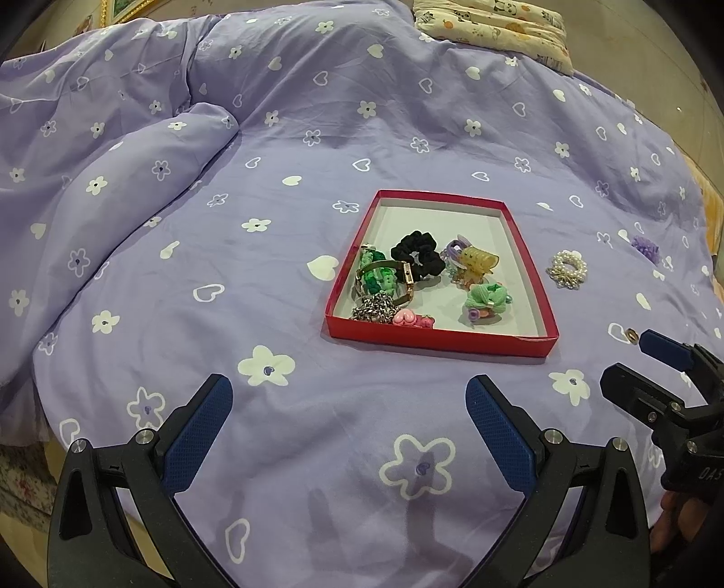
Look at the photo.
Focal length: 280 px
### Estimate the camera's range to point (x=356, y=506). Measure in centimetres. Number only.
12.3

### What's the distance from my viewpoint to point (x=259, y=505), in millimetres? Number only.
132

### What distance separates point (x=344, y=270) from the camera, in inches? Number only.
11.5

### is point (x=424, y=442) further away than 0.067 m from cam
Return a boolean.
true

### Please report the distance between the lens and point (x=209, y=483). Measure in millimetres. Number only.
145

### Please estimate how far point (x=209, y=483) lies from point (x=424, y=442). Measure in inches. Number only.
5.8

